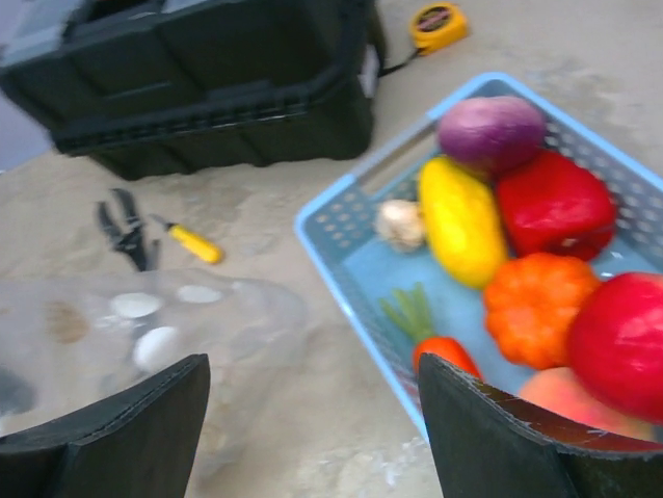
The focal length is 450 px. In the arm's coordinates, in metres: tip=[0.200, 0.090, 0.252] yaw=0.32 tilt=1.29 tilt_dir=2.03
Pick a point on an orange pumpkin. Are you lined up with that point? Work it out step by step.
Orange pumpkin: at (536, 292)
Spot straight below the gripper: (451, 448)
Gap right in the picture ≈ 0.081 m
Gap up in the picture ≈ 0.083 m
Picture right, in the arm's axes = (cos(yaw), sin(yaw)) = (cos(0.32), sin(0.32)) = (0.949, 0.315)
Picture up, in the arm's axes = (-sin(yaw), cos(yaw)) = (-0.315, 0.949)
Move = gap right × picture right + gap up × picture up = 0.081 × (0.949, 0.315) + 0.083 × (-0.315, 0.949) = (0.051, 0.104) m
Goal = tip + move = (0.200, 0.090) + (0.051, 0.104) = (0.251, 0.194) m
Distance to move = √(0.051² + 0.104²) = 0.116 m
Lined up (within 0.02 m)? 0.116 ≥ 0.02, so no
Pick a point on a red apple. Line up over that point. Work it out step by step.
Red apple: at (659, 334)
Spot straight below the gripper: (451, 448)
Gap right in the picture ≈ 0.125 m
Gap up in the picture ≈ 0.029 m
Picture right, in the arm's axes = (cos(yaw), sin(yaw)) = (cos(0.32), sin(0.32)) = (0.949, 0.315)
Picture up, in the arm's axes = (-sin(yaw), cos(yaw)) = (-0.315, 0.949)
Move = gap right × picture right + gap up × picture up = 0.125 × (0.949, 0.315) + 0.029 × (-0.315, 0.949) = (0.109, 0.067) m
Goal = tip + move = (0.200, 0.090) + (0.109, 0.067) = (0.309, 0.157) m
Distance to move = √(0.109² + 0.067²) = 0.128 m
Lined up already (within 0.02 m)? 0.128 ≥ 0.02, so no
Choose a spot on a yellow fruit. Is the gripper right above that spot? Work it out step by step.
Yellow fruit: at (456, 201)
Spot straight below the gripper: (451, 448)
Gap right in the picture ≈ 0.043 m
Gap up in the picture ≈ 0.171 m
Picture right, in the arm's axes = (cos(yaw), sin(yaw)) = (cos(0.32), sin(0.32)) = (0.949, 0.315)
Picture up, in the arm's axes = (-sin(yaw), cos(yaw)) = (-0.315, 0.949)
Move = gap right × picture right + gap up × picture up = 0.043 × (0.949, 0.315) + 0.171 × (-0.315, 0.949) = (-0.013, 0.176) m
Goal = tip + move = (0.200, 0.090) + (-0.013, 0.176) = (0.187, 0.266) m
Distance to move = √((-0.013)² + 0.176²) = 0.176 m
Lined up (within 0.02 m)? 0.176 ≥ 0.02, so no
